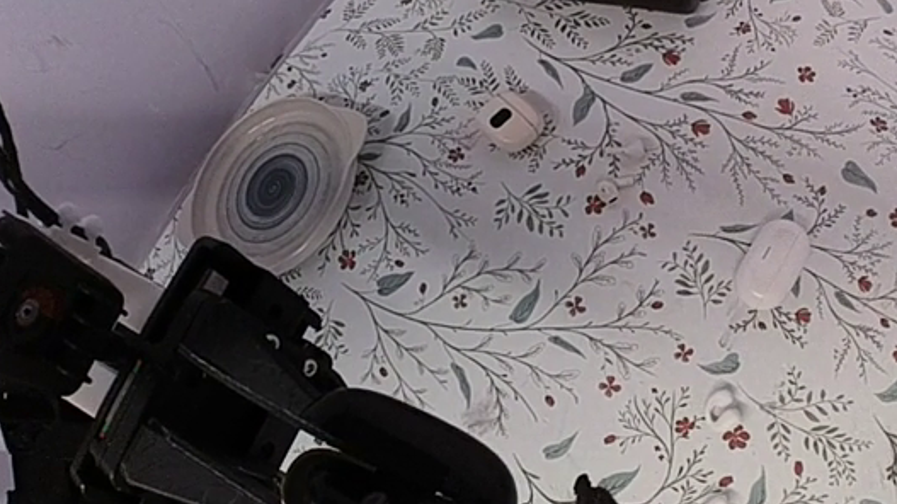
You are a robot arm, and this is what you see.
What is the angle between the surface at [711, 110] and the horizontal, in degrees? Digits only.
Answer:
0
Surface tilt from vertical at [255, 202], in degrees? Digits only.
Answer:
89
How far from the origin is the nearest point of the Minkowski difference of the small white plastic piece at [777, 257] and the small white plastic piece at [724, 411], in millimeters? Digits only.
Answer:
53
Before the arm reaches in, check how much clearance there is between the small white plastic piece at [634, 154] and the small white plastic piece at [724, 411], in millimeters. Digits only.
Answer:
169
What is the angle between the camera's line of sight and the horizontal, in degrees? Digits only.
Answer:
61
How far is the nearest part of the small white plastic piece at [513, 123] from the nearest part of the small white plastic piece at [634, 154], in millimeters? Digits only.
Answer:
66
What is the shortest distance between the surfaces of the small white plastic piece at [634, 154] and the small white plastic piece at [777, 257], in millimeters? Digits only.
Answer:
105
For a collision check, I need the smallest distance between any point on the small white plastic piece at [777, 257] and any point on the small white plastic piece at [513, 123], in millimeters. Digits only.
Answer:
185
